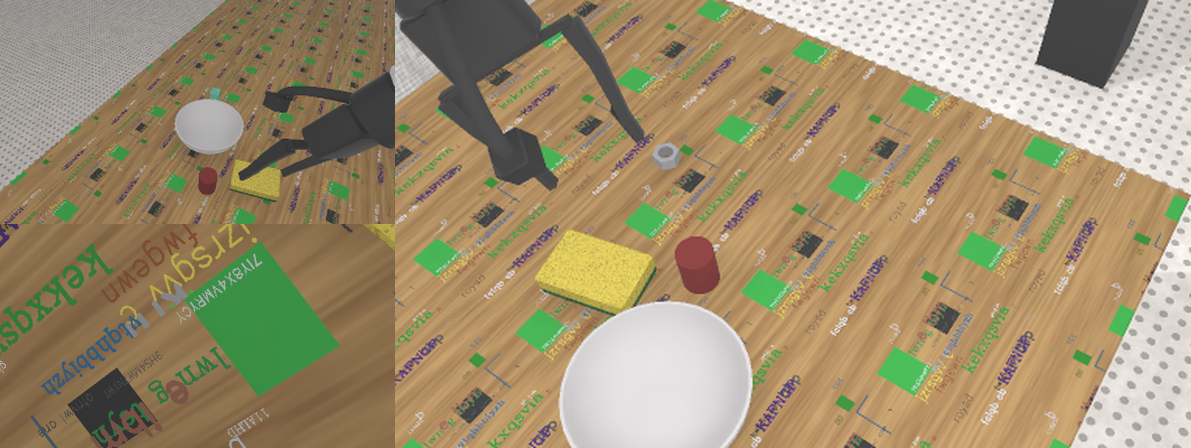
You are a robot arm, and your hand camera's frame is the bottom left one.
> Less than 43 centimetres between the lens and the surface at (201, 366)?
yes
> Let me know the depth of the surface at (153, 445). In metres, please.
I'd estimate 0.251 metres.
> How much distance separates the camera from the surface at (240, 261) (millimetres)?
216 millimetres, roughly.
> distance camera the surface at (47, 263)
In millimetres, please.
Its depth is about 241 millimetres.
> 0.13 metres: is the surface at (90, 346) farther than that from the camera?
yes
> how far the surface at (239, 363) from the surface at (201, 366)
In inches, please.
approx 0.5 inches
